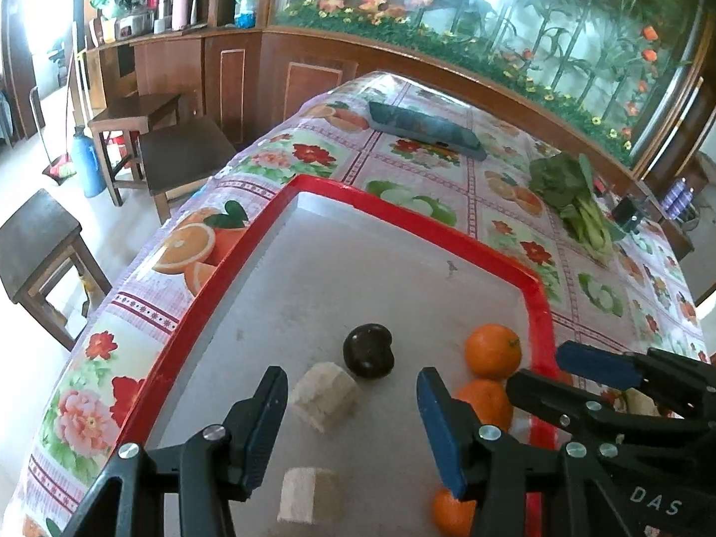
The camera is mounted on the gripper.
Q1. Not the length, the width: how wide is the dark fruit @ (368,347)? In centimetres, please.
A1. 2.3 centimetres

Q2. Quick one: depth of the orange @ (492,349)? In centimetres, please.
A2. 15.6 centimetres

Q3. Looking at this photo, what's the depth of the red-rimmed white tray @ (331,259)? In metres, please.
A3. 0.197 metres

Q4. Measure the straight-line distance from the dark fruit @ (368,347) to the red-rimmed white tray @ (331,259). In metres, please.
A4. 0.073 metres

